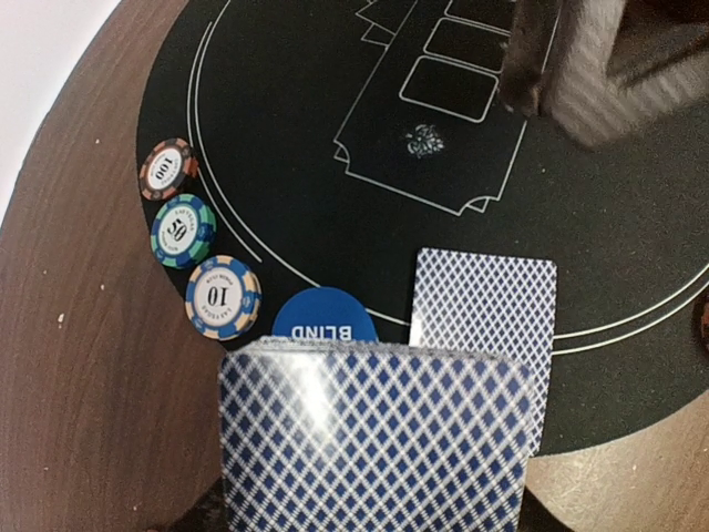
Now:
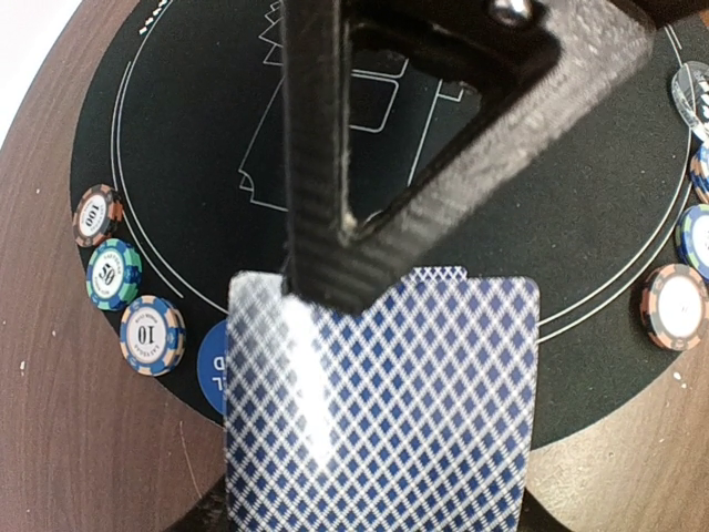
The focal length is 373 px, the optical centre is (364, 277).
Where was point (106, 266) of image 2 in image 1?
[177, 221]
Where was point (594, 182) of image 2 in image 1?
[670, 198]
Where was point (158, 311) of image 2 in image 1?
[235, 273]
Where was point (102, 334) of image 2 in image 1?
[160, 292]
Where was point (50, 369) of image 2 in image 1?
[93, 324]
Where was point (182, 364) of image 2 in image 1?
[252, 330]
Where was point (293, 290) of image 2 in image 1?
moved
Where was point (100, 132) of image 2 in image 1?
[175, 88]
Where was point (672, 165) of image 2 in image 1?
out of view
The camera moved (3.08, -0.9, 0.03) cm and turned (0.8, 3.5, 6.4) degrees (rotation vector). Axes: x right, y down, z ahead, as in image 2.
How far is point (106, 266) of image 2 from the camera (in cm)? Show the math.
Same point in image 1: (177, 221)
Lens distortion: too large to triangulate
Depth ≈ 17.5 cm
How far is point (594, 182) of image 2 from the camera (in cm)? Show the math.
Same point in image 1: (670, 198)
Lens distortion: too large to triangulate
Depth ≈ 15.1 cm
